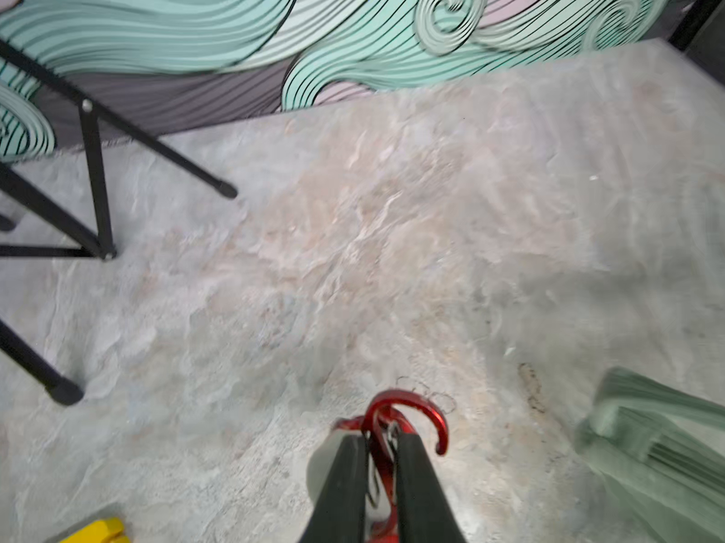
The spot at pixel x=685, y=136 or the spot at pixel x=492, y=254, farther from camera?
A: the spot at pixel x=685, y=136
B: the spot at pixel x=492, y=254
A
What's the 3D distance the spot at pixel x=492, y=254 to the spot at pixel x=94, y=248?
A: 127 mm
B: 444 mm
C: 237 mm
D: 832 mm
B
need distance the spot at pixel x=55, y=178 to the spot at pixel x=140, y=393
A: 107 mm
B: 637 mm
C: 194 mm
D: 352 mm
D
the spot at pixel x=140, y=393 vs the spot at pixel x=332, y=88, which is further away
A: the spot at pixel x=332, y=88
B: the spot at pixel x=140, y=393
A
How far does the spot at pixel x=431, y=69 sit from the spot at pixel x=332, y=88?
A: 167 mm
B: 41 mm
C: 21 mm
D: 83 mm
A
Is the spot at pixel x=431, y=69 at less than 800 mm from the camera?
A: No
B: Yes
B
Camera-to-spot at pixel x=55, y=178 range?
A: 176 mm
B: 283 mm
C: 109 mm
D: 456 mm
D
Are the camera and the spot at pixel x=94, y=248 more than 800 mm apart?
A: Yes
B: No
B
